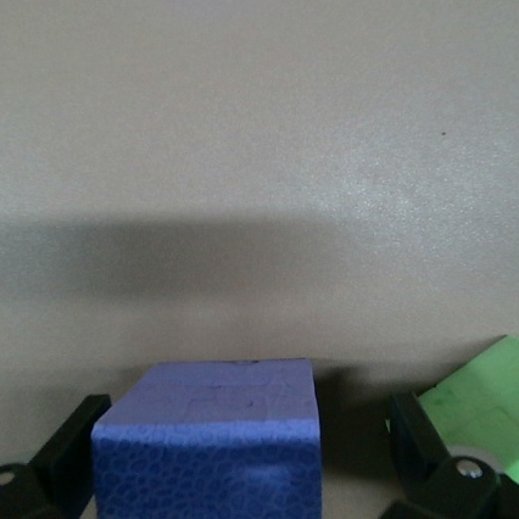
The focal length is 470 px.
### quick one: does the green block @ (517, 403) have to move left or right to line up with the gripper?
left

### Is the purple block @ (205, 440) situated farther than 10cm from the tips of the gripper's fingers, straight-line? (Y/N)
N.

